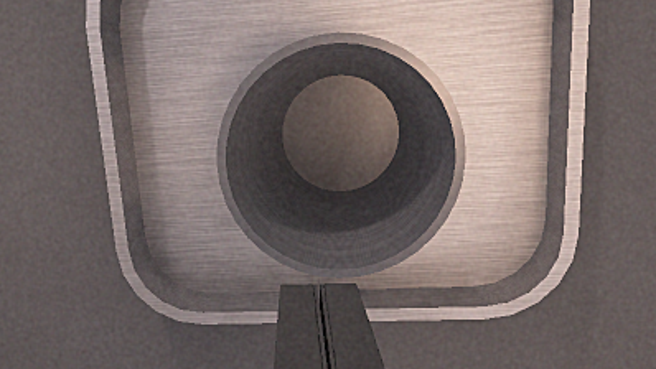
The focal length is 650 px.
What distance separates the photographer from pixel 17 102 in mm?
286

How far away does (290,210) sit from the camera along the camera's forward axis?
248mm

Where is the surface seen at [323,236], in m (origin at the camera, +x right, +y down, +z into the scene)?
(-0.002, 0.019, 0.239)

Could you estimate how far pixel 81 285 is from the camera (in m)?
0.30

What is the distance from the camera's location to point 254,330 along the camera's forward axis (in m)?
0.30

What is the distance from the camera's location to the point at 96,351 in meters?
0.31

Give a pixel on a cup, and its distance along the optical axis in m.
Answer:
(342, 155), 0.280 m

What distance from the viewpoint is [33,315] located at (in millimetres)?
306

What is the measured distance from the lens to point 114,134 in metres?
0.26

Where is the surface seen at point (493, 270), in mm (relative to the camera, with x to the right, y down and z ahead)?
(72, 38, 293)

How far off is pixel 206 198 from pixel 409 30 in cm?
11.2

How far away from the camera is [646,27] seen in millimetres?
275
